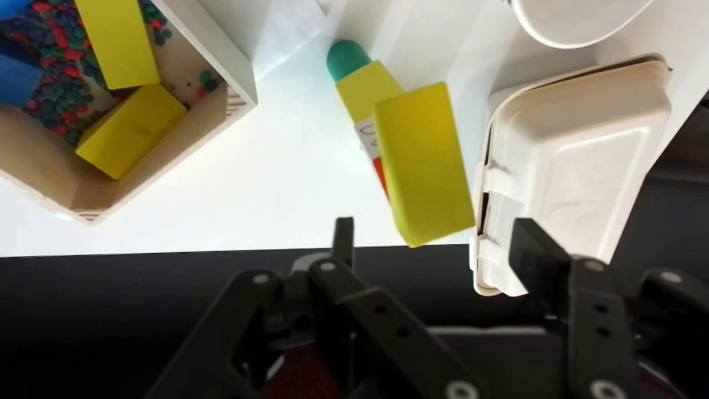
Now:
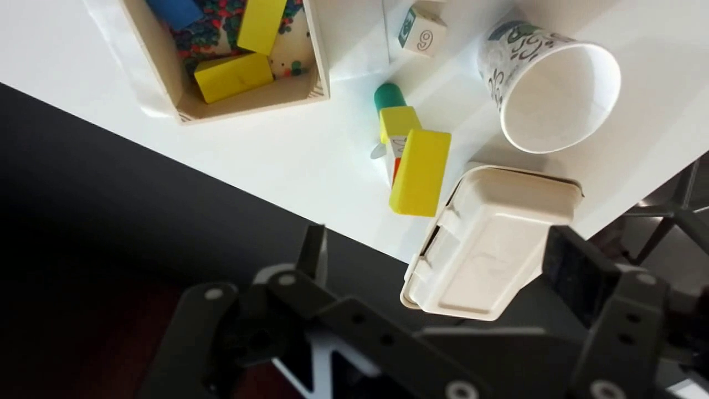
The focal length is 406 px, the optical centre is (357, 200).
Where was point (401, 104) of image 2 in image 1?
[364, 62]
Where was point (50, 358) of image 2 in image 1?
out of view
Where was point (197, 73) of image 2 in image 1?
[79, 150]
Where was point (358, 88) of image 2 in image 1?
[303, 66]
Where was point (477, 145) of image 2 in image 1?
[494, 67]
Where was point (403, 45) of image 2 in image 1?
out of view
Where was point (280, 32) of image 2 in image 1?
[159, 43]
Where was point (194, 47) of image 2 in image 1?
[67, 116]
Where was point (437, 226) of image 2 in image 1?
[485, 193]
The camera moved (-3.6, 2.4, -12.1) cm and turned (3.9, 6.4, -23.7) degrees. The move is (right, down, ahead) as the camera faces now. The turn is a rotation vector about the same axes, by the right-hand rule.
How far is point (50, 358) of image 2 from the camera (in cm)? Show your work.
Same point in image 1: out of view, so can't triangulate
Estimated depth ≈ 69.8 cm
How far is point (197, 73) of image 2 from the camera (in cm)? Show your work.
Same point in image 1: (79, 150)
Lens distortion: small
Corrected for the turn = (79, 150) rotated by (-3.9, -6.4, 23.7) degrees = (56, 50)
Parallax in x = 56 − 197 = -141 px
Pixels from centre = 56 − 357 = -301 px
Depth = (focal length × move right − pixels from centre × move ahead) ÷ parallax = (406 × (-3.6) − (-301) × (-12.1)) ÷ (-141) = (-1461.6 − 3642.1) ÷ (-141) = -5103.7 ÷ (-141) = 36.2 cm
